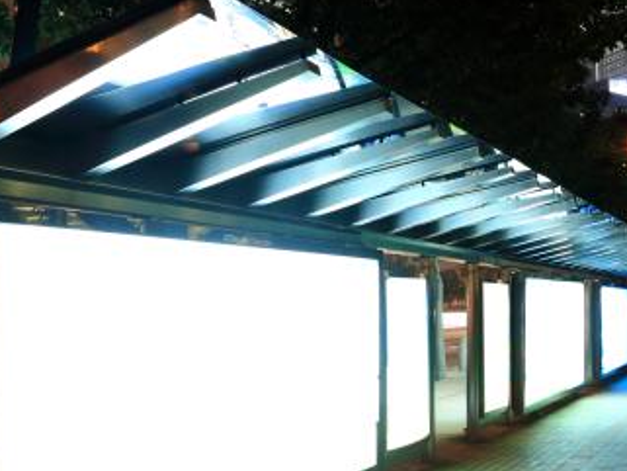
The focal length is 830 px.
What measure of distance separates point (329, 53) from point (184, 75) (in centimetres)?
79

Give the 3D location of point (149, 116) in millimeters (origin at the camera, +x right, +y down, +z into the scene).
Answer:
(-919, -654, 4677)

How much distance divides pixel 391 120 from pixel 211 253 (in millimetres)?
1493

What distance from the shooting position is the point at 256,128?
5.34 metres

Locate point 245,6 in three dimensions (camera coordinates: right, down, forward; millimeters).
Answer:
(-284, -928, 3495)

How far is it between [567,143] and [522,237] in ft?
27.5

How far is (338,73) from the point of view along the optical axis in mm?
4359

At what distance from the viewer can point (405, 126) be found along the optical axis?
5601 mm

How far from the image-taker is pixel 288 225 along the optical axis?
6821 mm

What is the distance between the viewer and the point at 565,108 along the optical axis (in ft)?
63.8

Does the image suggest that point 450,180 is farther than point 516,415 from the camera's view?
No

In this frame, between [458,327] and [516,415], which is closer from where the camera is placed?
[516,415]

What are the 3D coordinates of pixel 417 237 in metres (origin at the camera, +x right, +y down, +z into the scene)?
(1.17, 0.04, 9.49)

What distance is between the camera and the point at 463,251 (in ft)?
34.8

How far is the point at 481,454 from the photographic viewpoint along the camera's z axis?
10.1 meters

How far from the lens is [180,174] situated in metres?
5.61

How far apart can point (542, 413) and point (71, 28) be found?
9589mm

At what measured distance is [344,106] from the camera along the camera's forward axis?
514cm

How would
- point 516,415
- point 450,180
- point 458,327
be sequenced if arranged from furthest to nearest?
1. point 458,327
2. point 516,415
3. point 450,180

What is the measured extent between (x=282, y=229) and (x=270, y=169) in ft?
2.21

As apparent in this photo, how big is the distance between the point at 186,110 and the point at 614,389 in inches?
615

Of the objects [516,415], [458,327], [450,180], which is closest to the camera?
[450,180]
